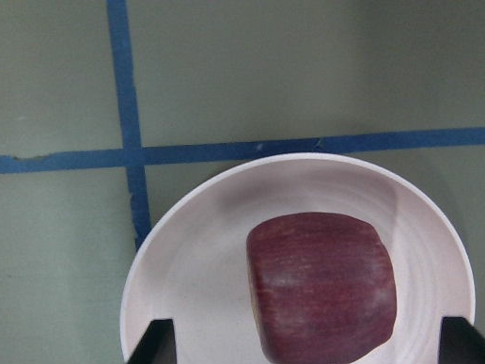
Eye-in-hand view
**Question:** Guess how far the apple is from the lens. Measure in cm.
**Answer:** Depth: 18.4 centimetres.

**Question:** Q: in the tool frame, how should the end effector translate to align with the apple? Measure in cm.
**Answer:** Slide 0.7 centimetres to the right and 0.6 centimetres up.

